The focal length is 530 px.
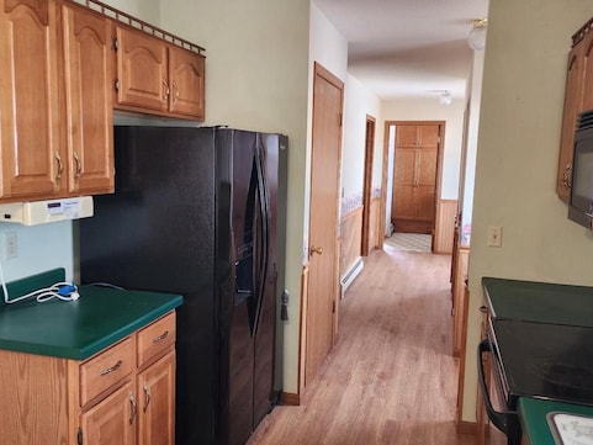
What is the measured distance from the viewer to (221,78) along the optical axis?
2997 millimetres

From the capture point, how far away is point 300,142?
2985mm

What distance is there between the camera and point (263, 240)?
272 cm

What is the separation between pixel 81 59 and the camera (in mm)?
2000

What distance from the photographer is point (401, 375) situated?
371cm

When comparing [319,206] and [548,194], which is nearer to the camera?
[548,194]

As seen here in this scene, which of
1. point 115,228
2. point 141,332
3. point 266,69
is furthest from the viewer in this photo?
point 266,69

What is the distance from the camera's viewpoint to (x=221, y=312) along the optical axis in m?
2.37

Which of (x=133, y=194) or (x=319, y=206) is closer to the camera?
(x=133, y=194)

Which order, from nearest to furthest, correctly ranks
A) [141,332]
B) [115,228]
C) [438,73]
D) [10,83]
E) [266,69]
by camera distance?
[10,83] → [141,332] → [115,228] → [266,69] → [438,73]

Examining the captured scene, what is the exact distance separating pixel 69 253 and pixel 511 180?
2157mm

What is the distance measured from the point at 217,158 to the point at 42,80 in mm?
747

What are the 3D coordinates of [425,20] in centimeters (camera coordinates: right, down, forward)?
(83, -129, 343)

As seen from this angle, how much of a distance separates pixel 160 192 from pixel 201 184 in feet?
0.64

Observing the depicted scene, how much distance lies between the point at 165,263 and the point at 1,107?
966 mm

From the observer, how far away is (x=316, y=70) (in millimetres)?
3141

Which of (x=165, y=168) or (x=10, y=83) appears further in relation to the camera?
(x=165, y=168)

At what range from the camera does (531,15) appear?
256cm

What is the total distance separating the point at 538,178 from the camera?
2.65 metres

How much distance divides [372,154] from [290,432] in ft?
17.3

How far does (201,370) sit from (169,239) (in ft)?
1.97

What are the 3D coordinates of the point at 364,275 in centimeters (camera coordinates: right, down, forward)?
(83, 65, 657)

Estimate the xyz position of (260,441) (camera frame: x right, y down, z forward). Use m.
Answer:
(-0.19, 1.14, 2.78)
